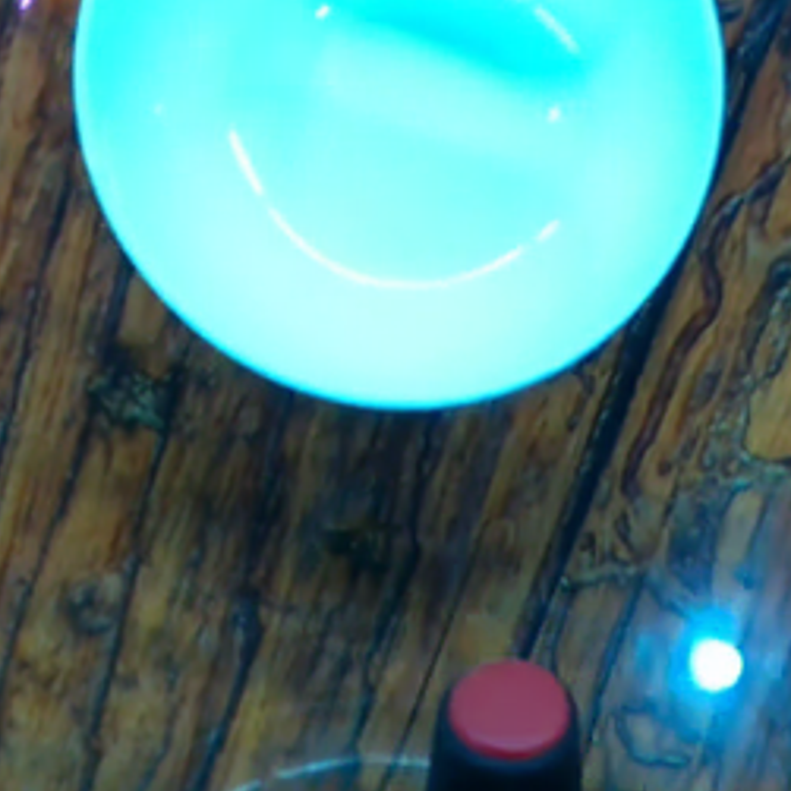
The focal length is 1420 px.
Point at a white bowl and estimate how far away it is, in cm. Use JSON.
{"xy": [398, 58], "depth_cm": 40.3}
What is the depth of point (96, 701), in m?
0.410
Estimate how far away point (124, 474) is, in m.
0.410
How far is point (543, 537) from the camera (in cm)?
42.1
